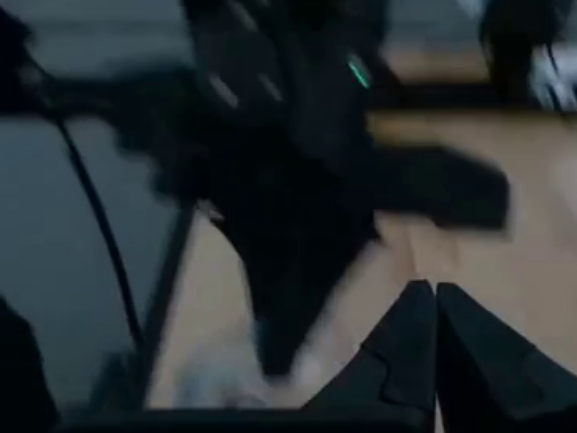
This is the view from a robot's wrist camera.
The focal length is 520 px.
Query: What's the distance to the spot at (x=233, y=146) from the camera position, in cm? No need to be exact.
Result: In this image, the depth of the spot at (x=233, y=146) is roughly 21 centimeters.
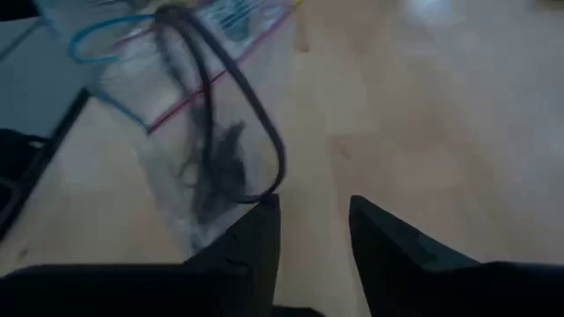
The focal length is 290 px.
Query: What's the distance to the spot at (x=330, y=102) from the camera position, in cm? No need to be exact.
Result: In this image, the depth of the spot at (x=330, y=102) is roughly 26 centimeters.
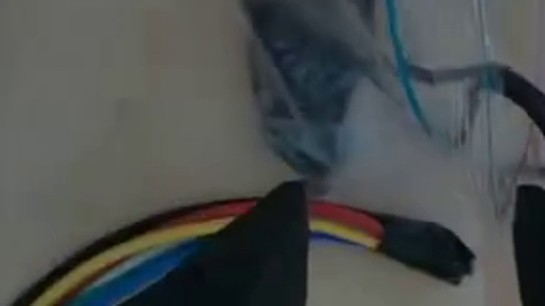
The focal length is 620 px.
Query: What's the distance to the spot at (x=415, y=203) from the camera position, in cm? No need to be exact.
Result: In this image, the depth of the spot at (x=415, y=203) is roughly 25 centimeters.
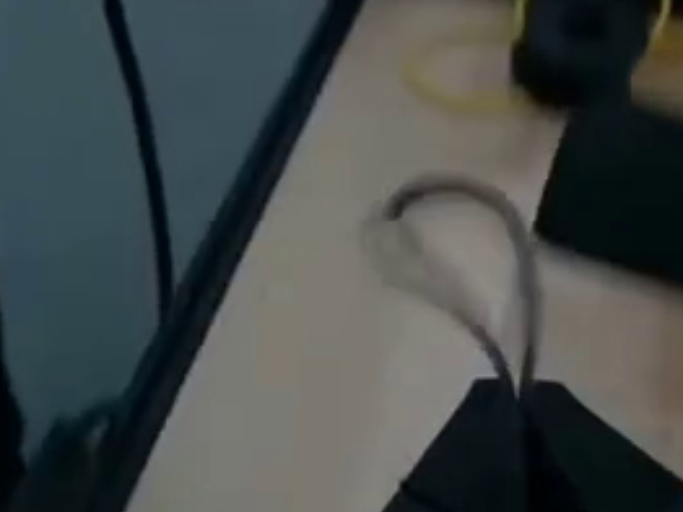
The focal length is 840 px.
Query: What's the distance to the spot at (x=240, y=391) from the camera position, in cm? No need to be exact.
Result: In this image, the depth of the spot at (x=240, y=391) is roughly 34 centimeters.
